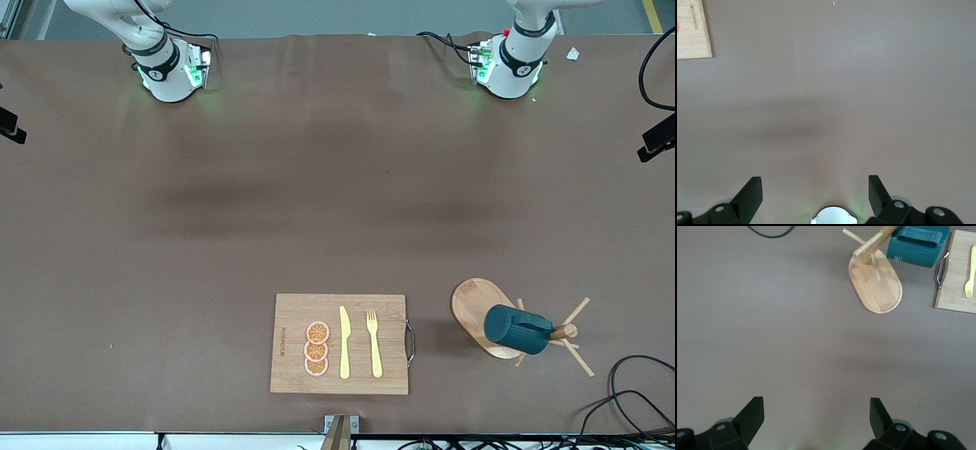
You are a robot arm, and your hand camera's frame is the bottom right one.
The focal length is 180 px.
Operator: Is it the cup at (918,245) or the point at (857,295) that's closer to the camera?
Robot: the cup at (918,245)
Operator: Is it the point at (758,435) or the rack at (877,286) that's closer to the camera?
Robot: the rack at (877,286)
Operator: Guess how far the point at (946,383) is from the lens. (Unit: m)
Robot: 0.654 meters
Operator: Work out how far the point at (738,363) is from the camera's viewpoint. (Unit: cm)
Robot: 63.8 centimeters
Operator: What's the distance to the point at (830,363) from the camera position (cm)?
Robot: 64.0 centimeters
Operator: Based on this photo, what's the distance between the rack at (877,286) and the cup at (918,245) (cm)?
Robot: 24.1 centimeters
